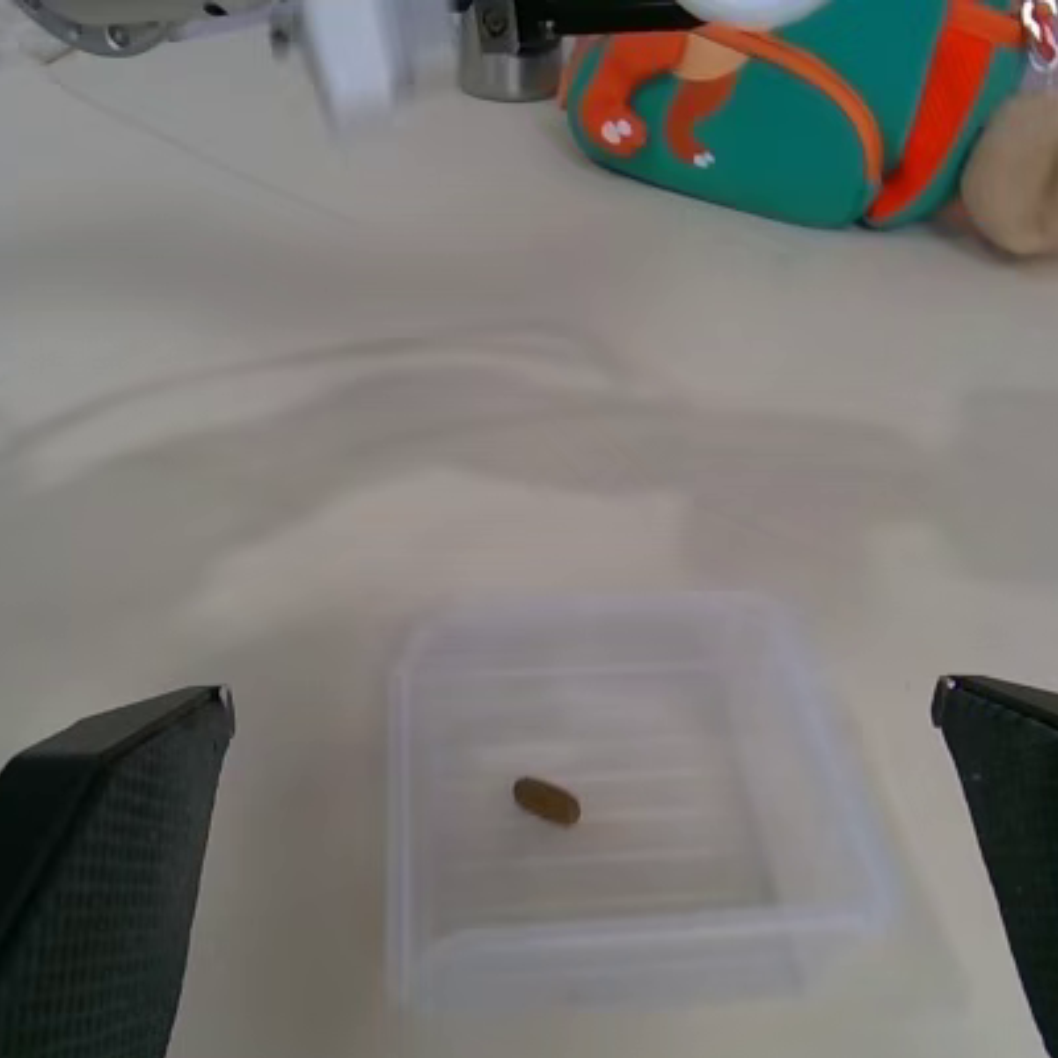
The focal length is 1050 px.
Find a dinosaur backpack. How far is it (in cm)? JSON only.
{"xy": [827, 120], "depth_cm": 54.2}
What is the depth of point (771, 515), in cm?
39.0
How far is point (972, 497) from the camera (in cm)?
40.5
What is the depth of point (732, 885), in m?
0.268
